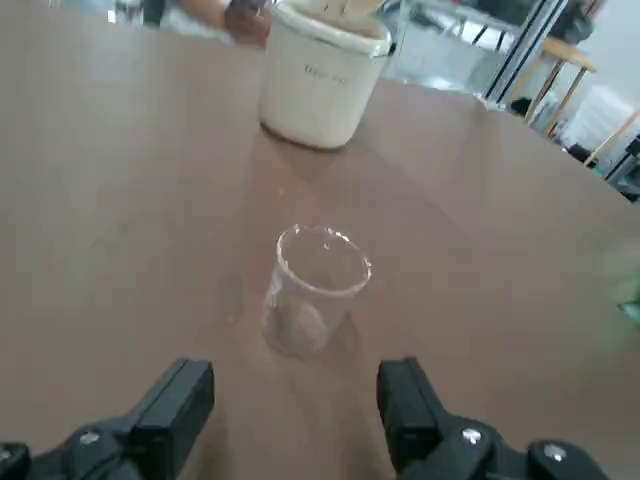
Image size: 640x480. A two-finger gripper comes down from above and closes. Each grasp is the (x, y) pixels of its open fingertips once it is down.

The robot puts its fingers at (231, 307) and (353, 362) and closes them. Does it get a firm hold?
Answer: No

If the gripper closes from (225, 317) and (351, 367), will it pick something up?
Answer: No

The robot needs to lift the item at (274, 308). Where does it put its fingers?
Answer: [[250, 286], [354, 329]]

